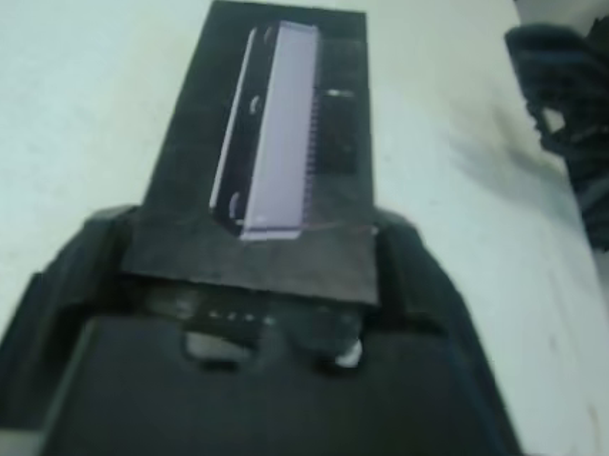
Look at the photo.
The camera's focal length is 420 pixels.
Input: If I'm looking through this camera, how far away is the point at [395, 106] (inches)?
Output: 10.1
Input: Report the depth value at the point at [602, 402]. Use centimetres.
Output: 22.9
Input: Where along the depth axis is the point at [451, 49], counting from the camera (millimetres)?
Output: 348
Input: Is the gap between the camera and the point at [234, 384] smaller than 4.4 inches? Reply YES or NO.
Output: YES
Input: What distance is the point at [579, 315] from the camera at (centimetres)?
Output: 25.7
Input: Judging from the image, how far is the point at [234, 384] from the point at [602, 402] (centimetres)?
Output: 25.0
